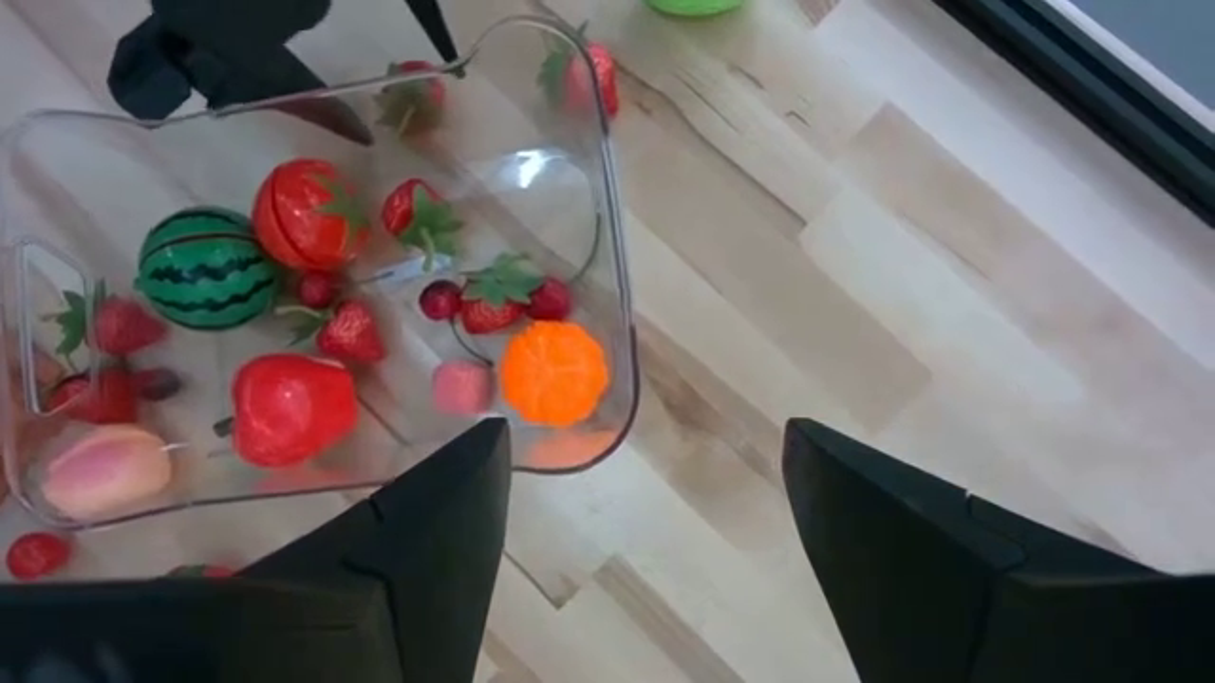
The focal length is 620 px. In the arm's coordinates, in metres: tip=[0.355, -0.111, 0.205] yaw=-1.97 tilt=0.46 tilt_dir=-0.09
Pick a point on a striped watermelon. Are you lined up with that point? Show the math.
Striped watermelon: pixel (200, 266)
Going straight down, the gripper lands at: (689, 408)
Gap right in the picture ≈ -0.226 m
Gap up in the picture ≈ 0.067 m
Picture right, in the arm's axes = (cos(yaw), sin(yaw)) = (cos(-1.97), sin(-1.97)) = (-0.389, -0.921)
Picture up, in the arm's axes = (-sin(yaw), cos(yaw)) = (0.921, -0.389)
Move = gap right · picture right + gap up · picture up = -0.226 · (-0.389, -0.921) + 0.067 · (0.921, -0.389) = (0.150, 0.182) m
Goal = tip + move = (0.355, -0.111) + (0.150, 0.182) = (0.505, 0.071) m
Distance to move = √(0.150² + 0.182²) = 0.236 m
Lined up (within 0.02 m)? 0.236 ≥ 0.02, so no
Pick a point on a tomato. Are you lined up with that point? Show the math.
Tomato: pixel (304, 205)
Going straight down, the gripper lands at: (689, 408)
Gap right in the picture ≈ -0.177 m
Gap up in the picture ≈ 0.096 m
Picture right, in the arm's axes = (cos(yaw), sin(yaw)) = (cos(-1.97), sin(-1.97)) = (-0.389, -0.921)
Picture up, in the arm's axes = (-sin(yaw), cos(yaw)) = (0.921, -0.389)
Move = gap right · picture right + gap up · picture up = -0.177 · (-0.389, -0.921) + 0.096 · (0.921, -0.389) = (0.157, 0.126) m
Goal = tip + move = (0.355, -0.111) + (0.157, 0.126) = (0.512, 0.015) m
Distance to move = √(0.157² + 0.126²) = 0.201 m
Lined up (within 0.02 m)? 0.201 ≥ 0.02, so no
